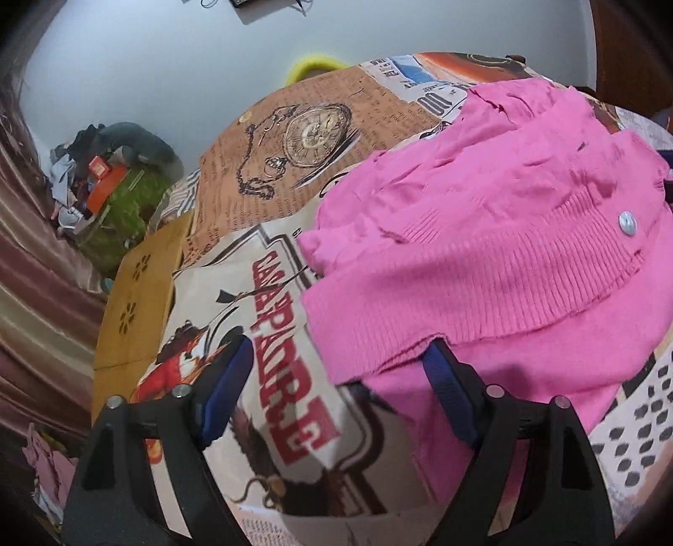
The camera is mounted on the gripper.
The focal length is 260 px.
Order the pink knit cardigan at pixel (x=484, y=235) and the printed tablecloth at pixel (x=278, y=177) by distance to the camera: which is closest? -> The nearer to the camera, of the pink knit cardigan at pixel (x=484, y=235) and the printed tablecloth at pixel (x=278, y=177), is the pink knit cardigan.
Depth of point (x=189, y=97) minus depth of point (x=183, y=313)? Roughly is fine. -> Point (x=189, y=97) is farther from the camera than point (x=183, y=313) by 64 centimeters.
Next: point (x=531, y=135) or point (x=478, y=287), which is closer to the camera? -> Out of point (x=531, y=135) and point (x=478, y=287), closest to the camera is point (x=478, y=287).
distance from camera to the yellow board at pixel (x=139, y=294)? Roughly is fine. -> From where the picture was taken, the yellow board at pixel (x=139, y=294) is about 42 centimeters away.
